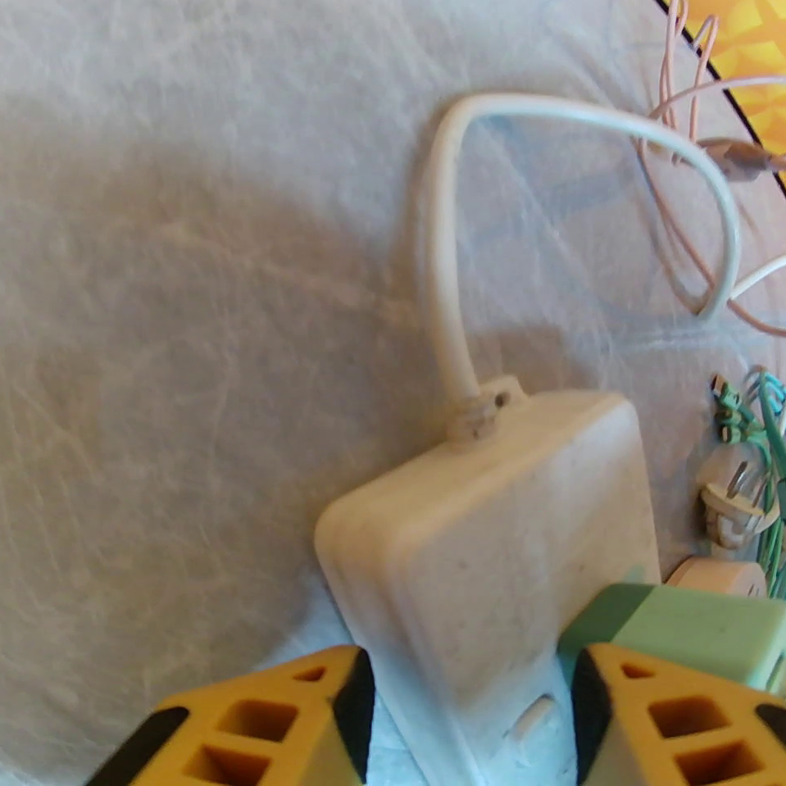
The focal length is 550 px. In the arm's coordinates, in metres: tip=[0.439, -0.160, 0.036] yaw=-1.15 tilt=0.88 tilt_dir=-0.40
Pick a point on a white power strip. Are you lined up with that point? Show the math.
White power strip: at (458, 563)
Where the gripper would land if it went straight down: (429, 639)
Error right in the picture ≈ 0.001 m
Error up in the picture ≈ 0.016 m
Picture right, in the arm's axes = (cos(yaw), sin(yaw)) = (cos(-1.15), sin(-1.15)) = (0.408, -0.913)
Picture up, in the arm's axes = (-sin(yaw), cos(yaw)) = (0.913, 0.408)
Move = error right · picture right + error up · picture up = 0.001 · (0.408, -0.913) + 0.016 · (0.913, 0.408) = (0.015, 0.006) m
Goal = tip + move = (0.439, -0.160) + (0.015, 0.006) = (0.454, -0.154) m
Length of the move = √(0.015² + 0.006²) = 0.016 m
Lined up (within 0.02 m)? 0.016 < 0.02, so yes
